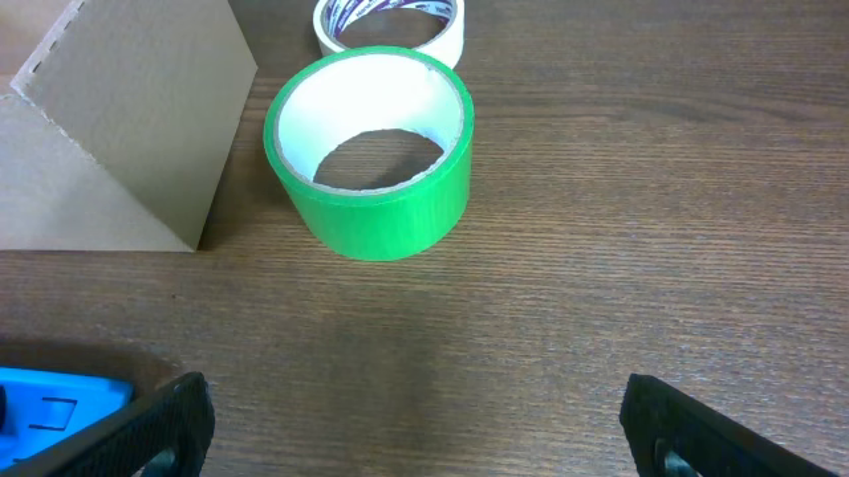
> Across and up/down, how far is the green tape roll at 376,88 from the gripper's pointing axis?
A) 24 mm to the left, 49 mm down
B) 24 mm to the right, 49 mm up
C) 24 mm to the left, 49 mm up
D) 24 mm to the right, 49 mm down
C
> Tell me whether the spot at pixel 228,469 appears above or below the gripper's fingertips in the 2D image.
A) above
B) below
B
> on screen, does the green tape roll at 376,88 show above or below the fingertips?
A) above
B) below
A
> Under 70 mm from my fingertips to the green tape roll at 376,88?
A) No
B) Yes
A
